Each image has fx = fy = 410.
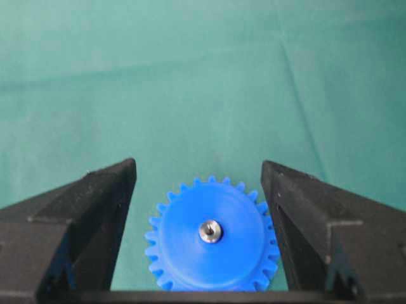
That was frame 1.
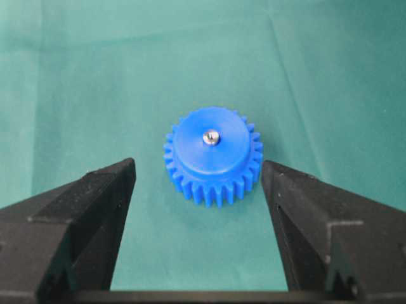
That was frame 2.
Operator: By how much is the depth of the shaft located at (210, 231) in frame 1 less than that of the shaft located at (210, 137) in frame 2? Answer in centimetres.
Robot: 8.9
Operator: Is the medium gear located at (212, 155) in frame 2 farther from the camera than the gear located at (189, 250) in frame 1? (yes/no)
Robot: Yes
